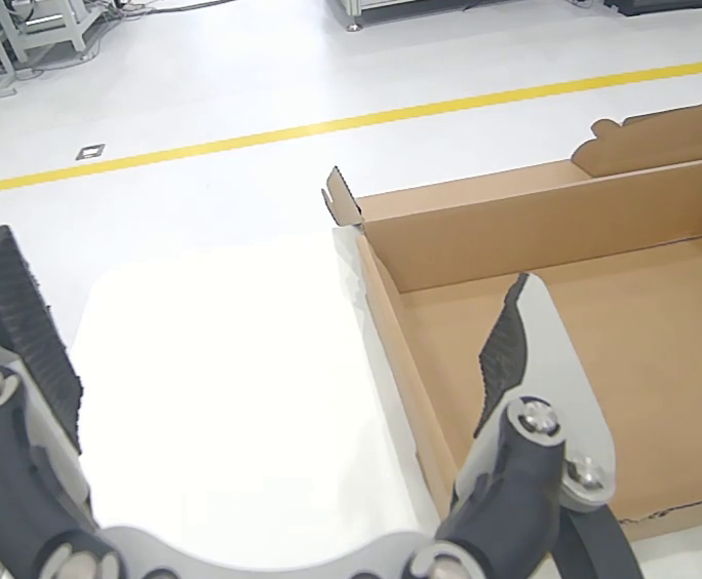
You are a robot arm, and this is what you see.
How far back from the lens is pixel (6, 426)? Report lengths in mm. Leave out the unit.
68

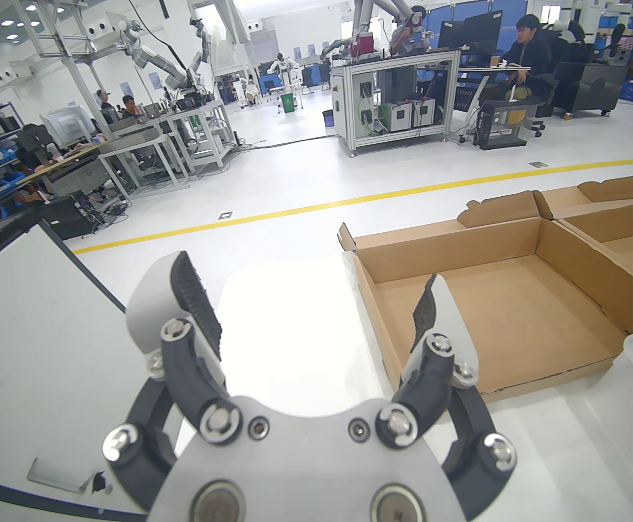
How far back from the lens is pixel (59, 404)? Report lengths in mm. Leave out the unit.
378

